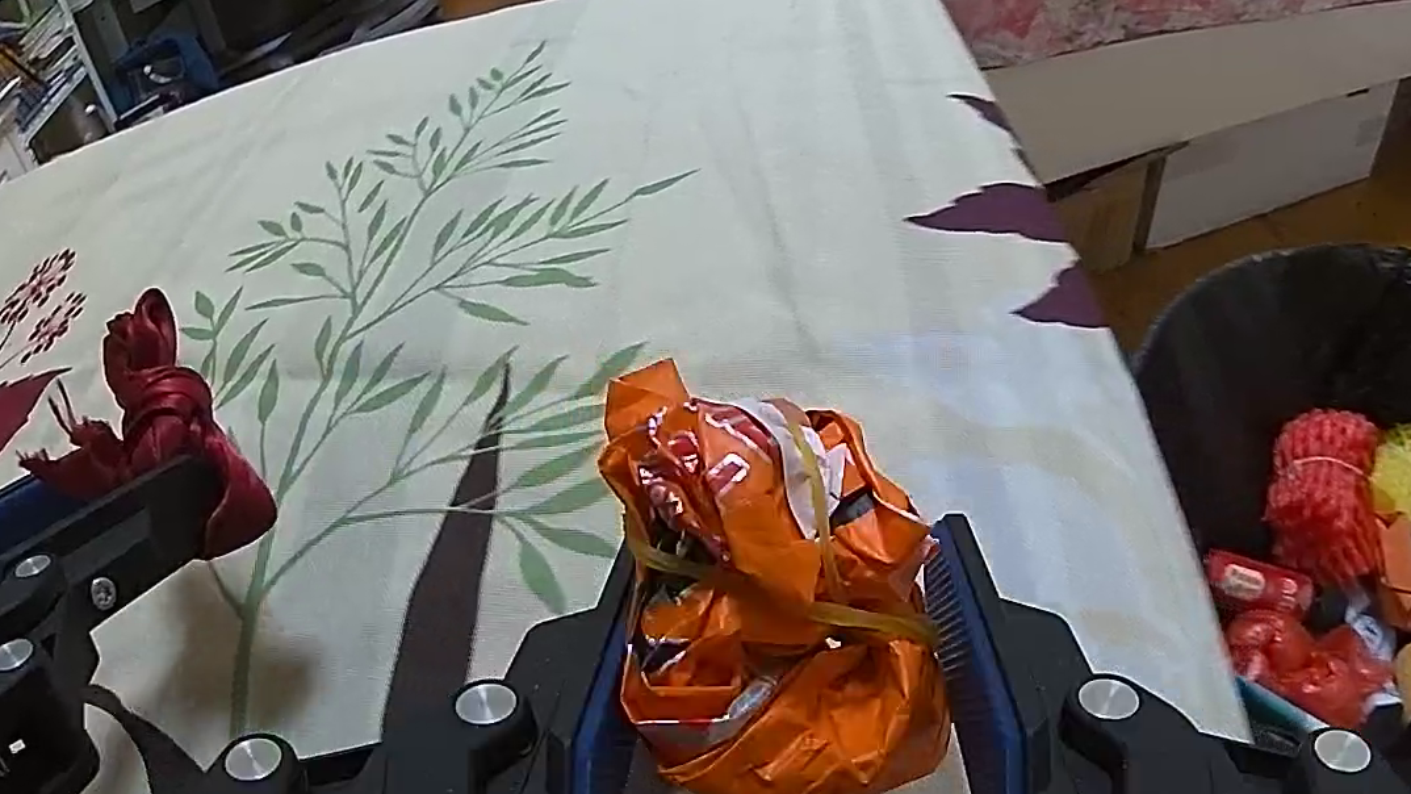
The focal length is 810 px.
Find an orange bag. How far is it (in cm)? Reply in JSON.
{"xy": [779, 673], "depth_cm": 8.4}
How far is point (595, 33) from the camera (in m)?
0.34
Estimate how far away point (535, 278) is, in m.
0.22
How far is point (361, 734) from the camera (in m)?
0.13
